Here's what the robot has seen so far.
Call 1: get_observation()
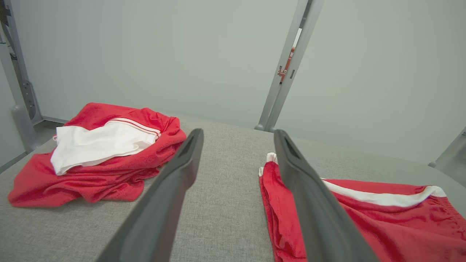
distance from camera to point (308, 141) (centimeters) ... 49
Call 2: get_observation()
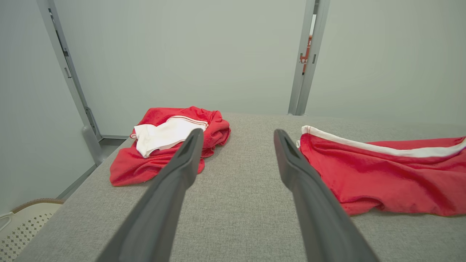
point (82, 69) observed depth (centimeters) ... 76
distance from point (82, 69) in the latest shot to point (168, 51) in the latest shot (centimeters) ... 41
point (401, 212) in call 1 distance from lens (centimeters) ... 26
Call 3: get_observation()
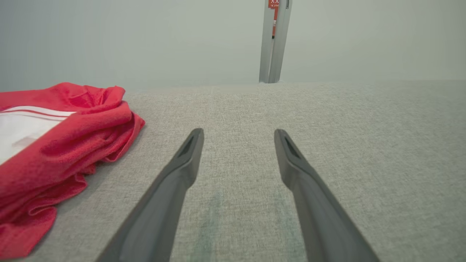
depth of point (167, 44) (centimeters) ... 53
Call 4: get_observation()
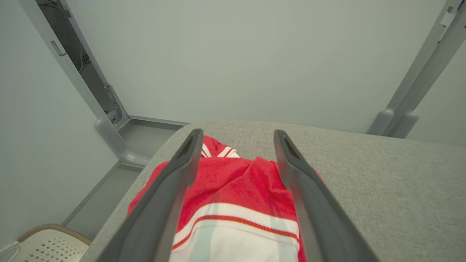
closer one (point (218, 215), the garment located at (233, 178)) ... point (218, 215)
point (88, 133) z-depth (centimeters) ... 48
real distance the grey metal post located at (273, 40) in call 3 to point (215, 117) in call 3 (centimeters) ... 46
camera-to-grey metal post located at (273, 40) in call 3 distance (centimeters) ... 56
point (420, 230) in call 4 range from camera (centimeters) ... 15
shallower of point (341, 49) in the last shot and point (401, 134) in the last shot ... point (341, 49) in the last shot
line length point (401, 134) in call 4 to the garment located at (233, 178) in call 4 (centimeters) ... 63
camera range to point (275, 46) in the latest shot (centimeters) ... 46
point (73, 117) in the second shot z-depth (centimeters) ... 60
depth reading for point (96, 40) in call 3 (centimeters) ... 50
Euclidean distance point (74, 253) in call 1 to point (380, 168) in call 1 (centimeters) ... 60
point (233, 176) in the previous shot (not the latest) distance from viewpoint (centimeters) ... 15
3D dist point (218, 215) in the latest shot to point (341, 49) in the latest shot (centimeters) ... 47
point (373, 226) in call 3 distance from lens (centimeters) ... 12
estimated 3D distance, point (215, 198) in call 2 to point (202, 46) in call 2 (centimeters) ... 62
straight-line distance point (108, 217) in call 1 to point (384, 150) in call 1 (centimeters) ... 113
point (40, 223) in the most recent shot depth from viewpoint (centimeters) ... 39
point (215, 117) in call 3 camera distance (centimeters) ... 22
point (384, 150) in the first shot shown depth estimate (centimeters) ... 87
